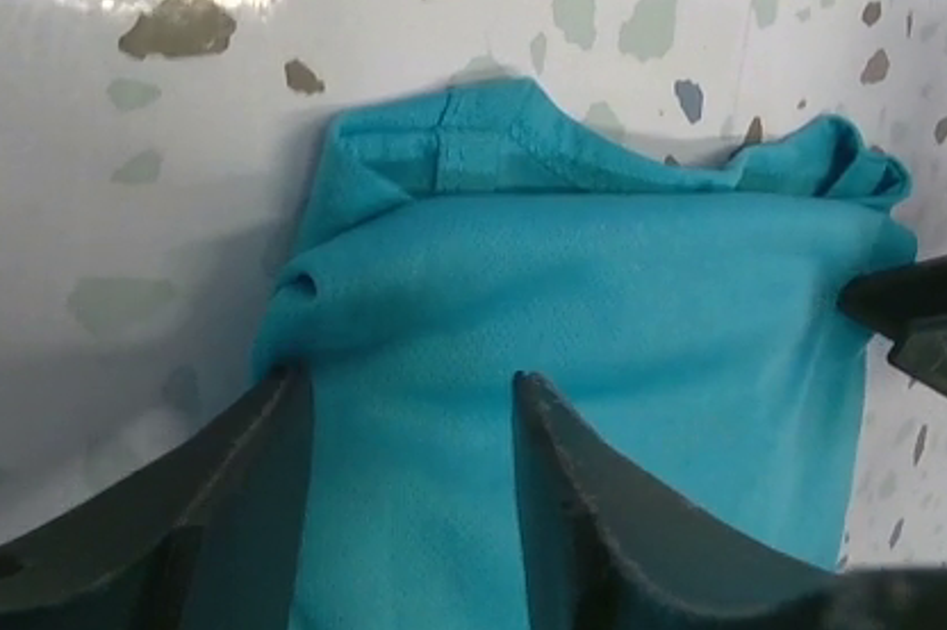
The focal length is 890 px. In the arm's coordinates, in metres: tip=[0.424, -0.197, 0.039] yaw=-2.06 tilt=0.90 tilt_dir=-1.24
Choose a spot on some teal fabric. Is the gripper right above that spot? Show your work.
Teal fabric: pixel (481, 239)
Going straight down, the gripper lands at: (351, 359)
Error right in the image ≈ 0.027 m
Error up in the image ≈ 0.019 m
Image right, in the arm's axes = (cos(yaw), sin(yaw)) = (cos(-2.06), sin(-2.06)) = (-0.470, -0.883)
Image up, in the arm's axes = (-sin(yaw), cos(yaw)) = (0.883, -0.470)
Move = error right × image right + error up × image up = 0.027 × (-0.470, -0.883) + 0.019 × (0.883, -0.470) = (0.004, -0.033) m
New position = tip + move = (0.424, -0.197) + (0.004, -0.033) = (0.428, -0.230) m
Length of the move = √(0.004² + (-0.033)²) = 0.033 m
Lined up (within 0.02 m)? 0.033 ≥ 0.02, so no
